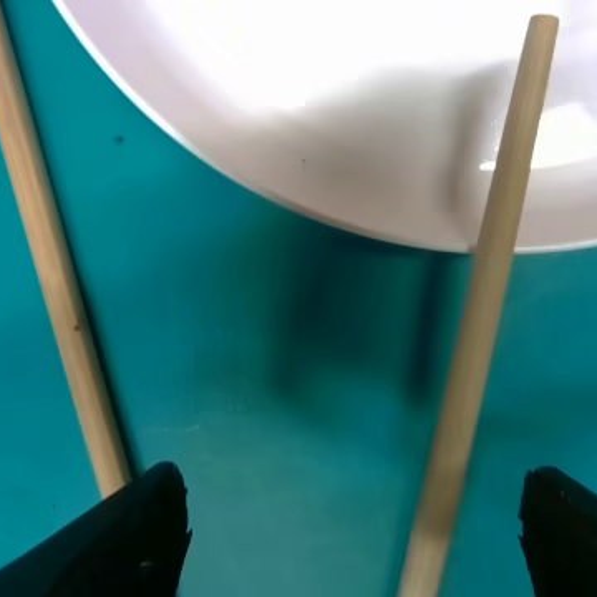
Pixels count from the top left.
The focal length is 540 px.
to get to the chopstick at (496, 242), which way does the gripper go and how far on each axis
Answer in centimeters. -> right: 2.5 centimeters, up: 4.1 centimeters and forward: 1.6 centimeters
